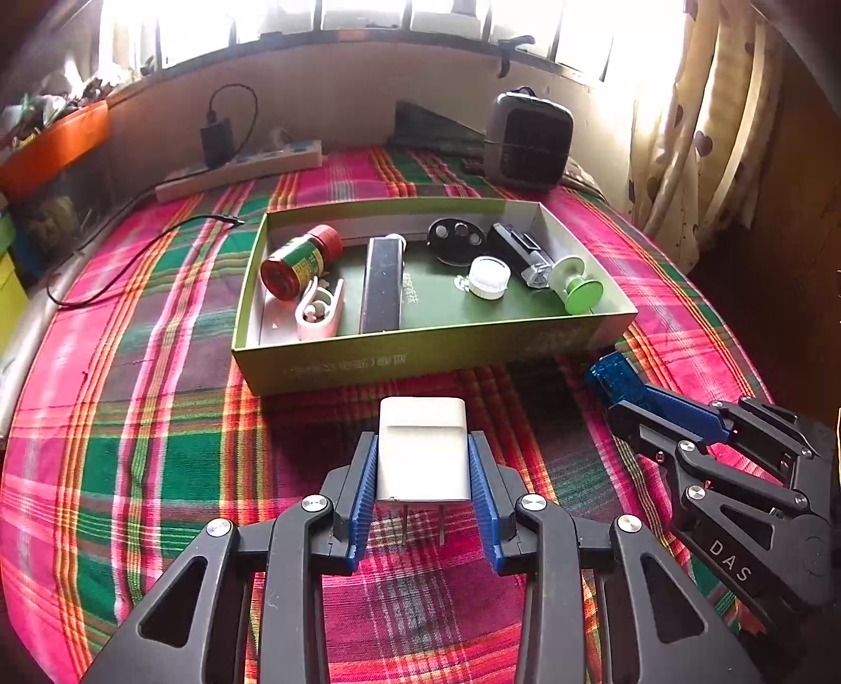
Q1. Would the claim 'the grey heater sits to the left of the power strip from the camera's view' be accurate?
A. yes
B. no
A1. B

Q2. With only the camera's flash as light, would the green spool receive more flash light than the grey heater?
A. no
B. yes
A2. B

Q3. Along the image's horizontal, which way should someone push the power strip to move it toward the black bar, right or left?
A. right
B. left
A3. A

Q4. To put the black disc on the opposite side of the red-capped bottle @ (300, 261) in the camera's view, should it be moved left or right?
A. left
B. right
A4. A

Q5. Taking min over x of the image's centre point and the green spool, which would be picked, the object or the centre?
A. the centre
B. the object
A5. A

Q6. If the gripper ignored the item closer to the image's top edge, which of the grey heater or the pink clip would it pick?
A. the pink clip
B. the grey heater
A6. A

